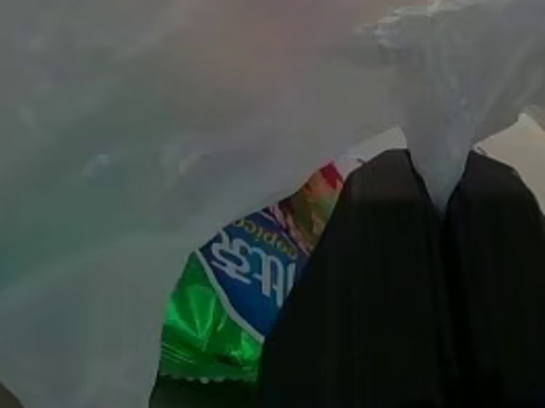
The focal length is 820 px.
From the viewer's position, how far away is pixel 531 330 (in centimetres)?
6.5

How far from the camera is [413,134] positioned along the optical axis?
86 mm

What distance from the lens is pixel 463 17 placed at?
3.53 inches

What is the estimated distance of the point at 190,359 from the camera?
8.43 inches

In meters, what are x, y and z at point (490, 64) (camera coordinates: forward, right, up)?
(0.089, 0.024, 0.016)

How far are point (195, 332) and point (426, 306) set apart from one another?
0.503 feet

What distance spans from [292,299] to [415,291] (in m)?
0.011

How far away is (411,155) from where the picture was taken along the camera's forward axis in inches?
3.37

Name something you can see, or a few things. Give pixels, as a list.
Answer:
- plastic bag [182,81]

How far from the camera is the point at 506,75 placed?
8.9 centimetres

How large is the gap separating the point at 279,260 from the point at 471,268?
178 mm

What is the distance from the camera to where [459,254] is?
2.88 inches

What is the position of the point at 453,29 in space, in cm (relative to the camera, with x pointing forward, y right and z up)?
(8.9, 2.0, 2.0)

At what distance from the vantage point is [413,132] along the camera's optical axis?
8.6 centimetres
